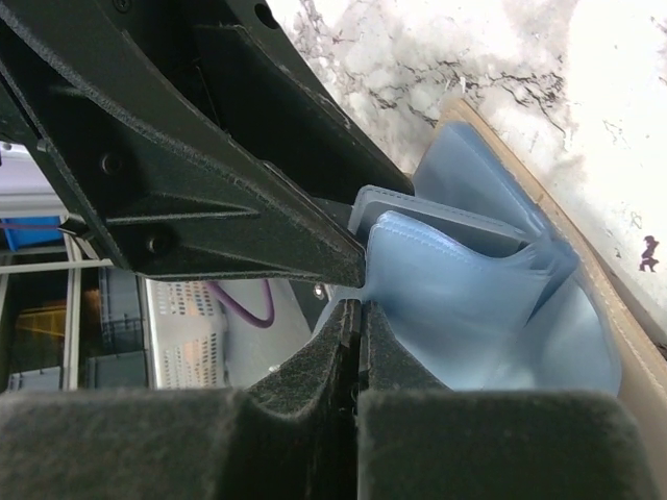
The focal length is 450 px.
**Question:** The point at <439, 168> vs the point at <653, 204>, which is nearer the lens?
**Answer:** The point at <653, 204>

**Question:** The point at <544, 284> vs the point at <203, 234>, which is nearer the lens?
**Answer:** The point at <544, 284>

**Question:** Determine whether the point at <189, 77> is located at a distance greater than 33 centimetres from the camera. Answer yes or no.
**Answer:** No

**Question:** What's the camera's distance to the point at <518, 105>? A rough figure will do. Say it as you would aloud.
**Answer:** Fourteen centimetres

**Question:** depth from camera for the point at <176, 54>
A rough figure will do. Say it as you would aloud.
**Answer:** Sixteen centimetres

**Question:** Work out how far the point at <544, 284> is from the point at <518, 105>. A rough figure will do. Say it as you would aloud.
**Answer:** Six centimetres

**Question:** Estimate the real-world distance between the point at <203, 234> and the point at <653, 204>. A rough figure will do. Say it as you would aloud.
**Answer:** Thirteen centimetres

